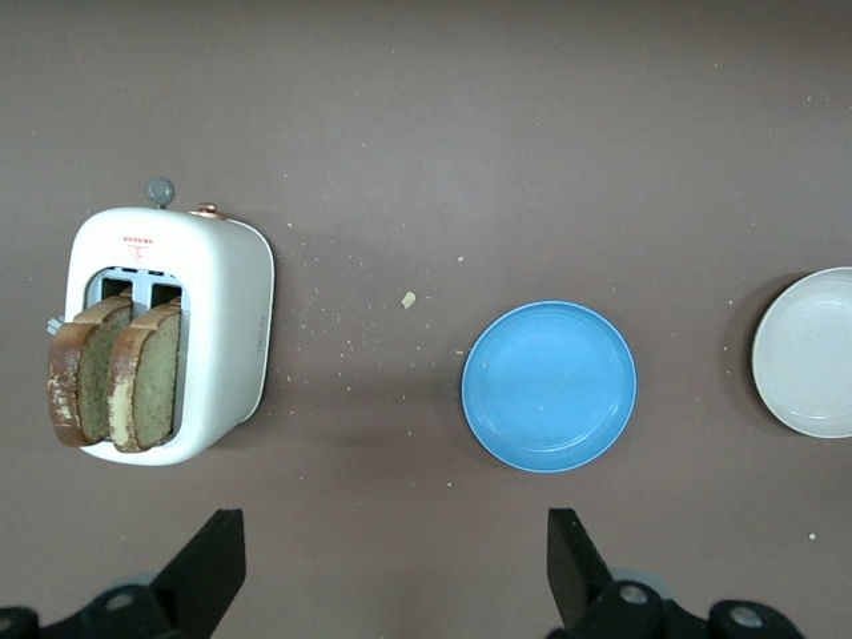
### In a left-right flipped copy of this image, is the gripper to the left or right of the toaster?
Left.

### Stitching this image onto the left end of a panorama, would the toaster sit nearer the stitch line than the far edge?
No.

